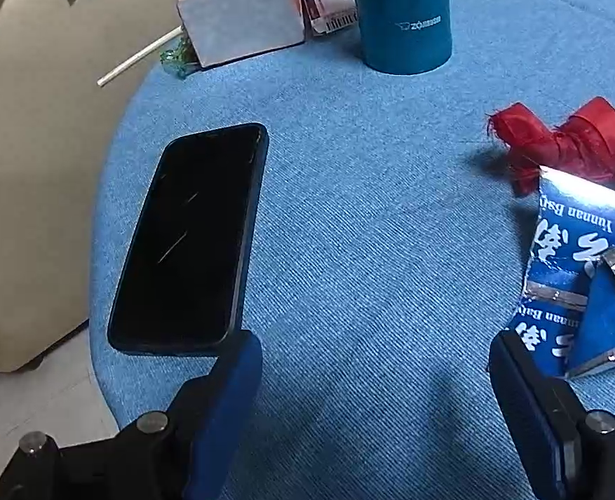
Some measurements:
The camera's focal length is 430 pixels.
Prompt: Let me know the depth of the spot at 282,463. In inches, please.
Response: 6.0 in, roughly.

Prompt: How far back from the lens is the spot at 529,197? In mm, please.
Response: About 189 mm.

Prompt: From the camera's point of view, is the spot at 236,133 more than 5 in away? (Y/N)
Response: Y.

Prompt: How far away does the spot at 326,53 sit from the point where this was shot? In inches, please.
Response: Roughly 11.9 in.

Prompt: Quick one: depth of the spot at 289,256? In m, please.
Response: Estimated at 0.205 m.

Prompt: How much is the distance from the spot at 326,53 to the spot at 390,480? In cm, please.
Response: Roughly 28.4 cm in a straight line.

